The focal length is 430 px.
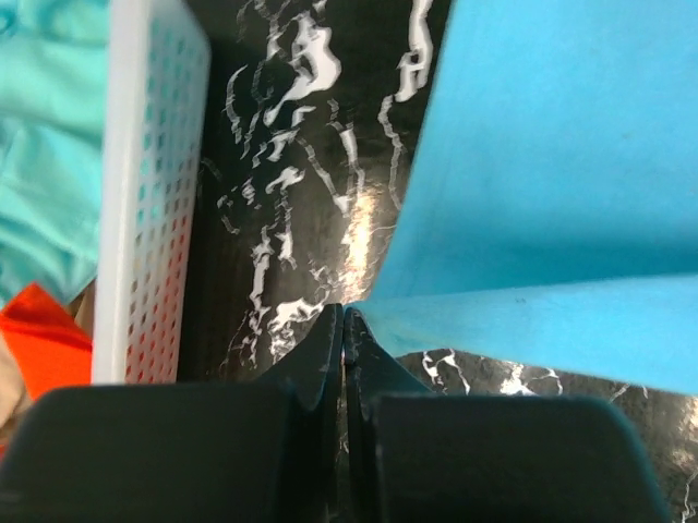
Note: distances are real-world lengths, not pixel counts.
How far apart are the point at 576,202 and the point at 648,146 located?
3.8 cm

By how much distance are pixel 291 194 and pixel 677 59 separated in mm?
192

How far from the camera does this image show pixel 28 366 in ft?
0.603

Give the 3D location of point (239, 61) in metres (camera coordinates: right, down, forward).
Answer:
(-0.061, -0.112, 0.232)

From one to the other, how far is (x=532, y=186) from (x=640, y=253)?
6.0 cm

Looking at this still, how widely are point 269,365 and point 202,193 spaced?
0.614 ft

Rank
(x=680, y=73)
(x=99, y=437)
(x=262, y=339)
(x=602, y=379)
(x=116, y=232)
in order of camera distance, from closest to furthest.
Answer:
(x=99, y=437)
(x=116, y=232)
(x=680, y=73)
(x=602, y=379)
(x=262, y=339)

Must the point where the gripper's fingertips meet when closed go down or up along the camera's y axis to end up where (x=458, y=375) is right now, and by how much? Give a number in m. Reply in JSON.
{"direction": "down", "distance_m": 0.042}

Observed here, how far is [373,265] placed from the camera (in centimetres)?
23.7

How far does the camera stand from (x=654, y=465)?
0.100ft

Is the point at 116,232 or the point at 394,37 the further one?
the point at 394,37

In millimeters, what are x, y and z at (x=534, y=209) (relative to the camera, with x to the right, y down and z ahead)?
(92, -28, 210)

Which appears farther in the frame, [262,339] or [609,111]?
[262,339]

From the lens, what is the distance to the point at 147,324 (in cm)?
19.8

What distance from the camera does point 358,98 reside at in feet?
0.726

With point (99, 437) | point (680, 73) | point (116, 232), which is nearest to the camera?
point (99, 437)

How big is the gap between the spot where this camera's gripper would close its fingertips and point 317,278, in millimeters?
99

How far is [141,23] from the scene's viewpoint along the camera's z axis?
0.426ft

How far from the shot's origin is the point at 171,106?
182 mm

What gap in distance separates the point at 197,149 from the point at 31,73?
8.1cm

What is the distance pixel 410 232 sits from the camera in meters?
0.228

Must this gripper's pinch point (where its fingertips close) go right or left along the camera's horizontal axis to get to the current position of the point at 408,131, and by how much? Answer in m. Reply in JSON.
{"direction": "right", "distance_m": 0.032}

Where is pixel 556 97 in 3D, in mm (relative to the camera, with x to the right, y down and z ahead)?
(97, -79, 199)

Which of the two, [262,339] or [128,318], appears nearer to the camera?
[128,318]

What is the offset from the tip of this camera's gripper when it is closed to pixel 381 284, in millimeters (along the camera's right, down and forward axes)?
(19, -8, 89)

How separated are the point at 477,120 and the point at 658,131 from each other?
81mm

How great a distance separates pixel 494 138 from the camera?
20.9 centimetres
